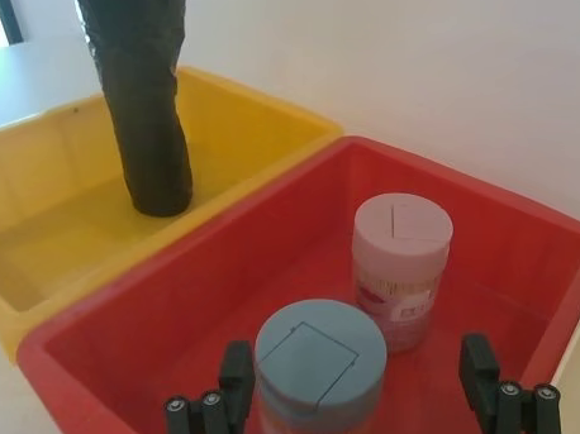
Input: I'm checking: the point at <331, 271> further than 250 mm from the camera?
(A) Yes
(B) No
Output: (A)
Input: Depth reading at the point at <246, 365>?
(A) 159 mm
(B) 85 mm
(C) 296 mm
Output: (A)
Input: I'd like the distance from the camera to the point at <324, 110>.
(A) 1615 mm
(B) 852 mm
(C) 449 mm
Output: (C)
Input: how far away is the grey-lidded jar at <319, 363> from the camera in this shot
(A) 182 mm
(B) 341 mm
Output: (A)
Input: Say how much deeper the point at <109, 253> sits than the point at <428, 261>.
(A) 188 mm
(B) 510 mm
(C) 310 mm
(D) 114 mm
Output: (D)
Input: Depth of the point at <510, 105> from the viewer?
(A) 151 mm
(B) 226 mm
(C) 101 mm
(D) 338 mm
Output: (D)
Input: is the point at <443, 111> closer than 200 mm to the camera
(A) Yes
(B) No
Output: (B)
